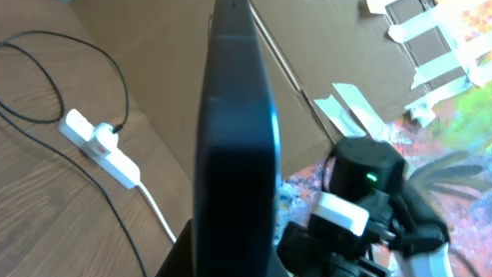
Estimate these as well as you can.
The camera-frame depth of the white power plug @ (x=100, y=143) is 61cm.
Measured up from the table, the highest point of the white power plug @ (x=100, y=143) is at 6cm.
